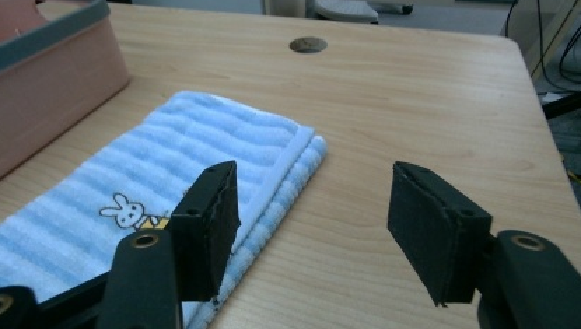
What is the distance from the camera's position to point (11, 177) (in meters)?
0.249

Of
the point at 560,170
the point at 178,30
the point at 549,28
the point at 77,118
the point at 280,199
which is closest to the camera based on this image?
the point at 280,199

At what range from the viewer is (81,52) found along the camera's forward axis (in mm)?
277

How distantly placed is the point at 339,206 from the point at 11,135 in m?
0.266

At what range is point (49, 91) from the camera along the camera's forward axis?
0.260m

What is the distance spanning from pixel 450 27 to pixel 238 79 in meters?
1.817

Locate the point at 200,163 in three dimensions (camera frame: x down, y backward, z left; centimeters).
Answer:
(-0.1, -23.0, 6.8)

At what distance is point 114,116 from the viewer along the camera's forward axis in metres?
0.301

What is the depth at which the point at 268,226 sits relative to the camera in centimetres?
19.3

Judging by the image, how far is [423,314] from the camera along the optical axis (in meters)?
0.162

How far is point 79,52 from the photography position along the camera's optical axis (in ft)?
0.900

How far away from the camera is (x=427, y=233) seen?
0.079 m

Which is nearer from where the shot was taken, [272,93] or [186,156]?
[186,156]

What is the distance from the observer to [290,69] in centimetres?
35.1

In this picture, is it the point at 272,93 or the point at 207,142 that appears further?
the point at 272,93

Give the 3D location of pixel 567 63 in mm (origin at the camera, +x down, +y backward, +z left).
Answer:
(-429, -1295, -1178)

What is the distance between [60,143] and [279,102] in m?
0.206

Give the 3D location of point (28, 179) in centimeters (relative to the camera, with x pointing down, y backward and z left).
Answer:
(1.3, -24.6, 21.5)

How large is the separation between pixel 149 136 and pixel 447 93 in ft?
0.927

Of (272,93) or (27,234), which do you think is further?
(272,93)

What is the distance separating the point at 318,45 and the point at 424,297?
0.320 m

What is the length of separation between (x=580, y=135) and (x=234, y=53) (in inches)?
50.86

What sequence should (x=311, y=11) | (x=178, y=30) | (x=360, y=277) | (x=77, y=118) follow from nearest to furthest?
(x=360, y=277) → (x=77, y=118) → (x=178, y=30) → (x=311, y=11)
